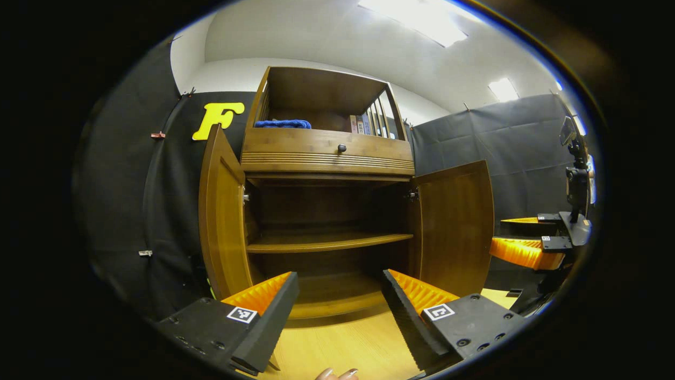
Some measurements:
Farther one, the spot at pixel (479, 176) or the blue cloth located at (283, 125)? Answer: blue cloth located at (283, 125)
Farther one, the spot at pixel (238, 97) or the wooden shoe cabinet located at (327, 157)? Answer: spot at pixel (238, 97)
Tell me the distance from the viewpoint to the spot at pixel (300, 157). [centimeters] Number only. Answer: 47.1
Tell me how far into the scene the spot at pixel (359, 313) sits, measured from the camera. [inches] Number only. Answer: 17.8
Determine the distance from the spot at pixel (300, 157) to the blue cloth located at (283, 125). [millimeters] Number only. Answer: 172
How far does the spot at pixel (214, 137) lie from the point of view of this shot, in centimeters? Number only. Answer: 15.4
